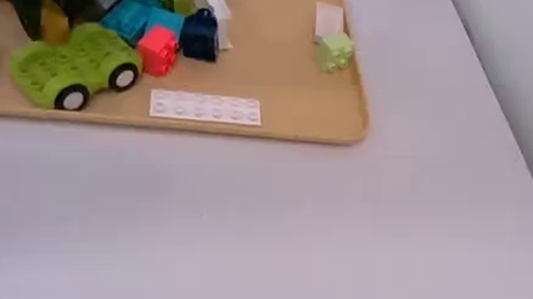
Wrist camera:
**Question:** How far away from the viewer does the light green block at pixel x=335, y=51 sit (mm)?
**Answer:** roughly 493 mm

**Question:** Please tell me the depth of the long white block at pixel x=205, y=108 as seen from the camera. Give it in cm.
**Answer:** roughly 42.5 cm

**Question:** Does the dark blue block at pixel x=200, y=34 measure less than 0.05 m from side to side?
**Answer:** yep

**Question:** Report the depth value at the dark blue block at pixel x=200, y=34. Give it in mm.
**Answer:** roughly 445 mm

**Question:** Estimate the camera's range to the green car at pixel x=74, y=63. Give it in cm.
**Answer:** roughly 39.4 cm

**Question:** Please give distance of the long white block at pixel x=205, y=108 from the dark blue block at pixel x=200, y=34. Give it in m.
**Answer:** roughly 0.077 m

